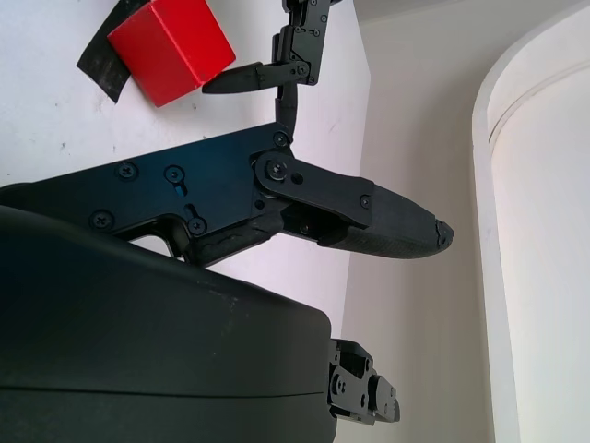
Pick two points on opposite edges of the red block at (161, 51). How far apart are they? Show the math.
True size ~ 6.3 cm
Opposite edges: (131, 71), (214, 18)
Apparent size = sqrt((214 - 131)**2 + (71 - 18)**2) = 98 px
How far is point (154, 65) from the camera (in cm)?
21.6
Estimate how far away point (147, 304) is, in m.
0.058
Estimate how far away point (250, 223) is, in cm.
8.7
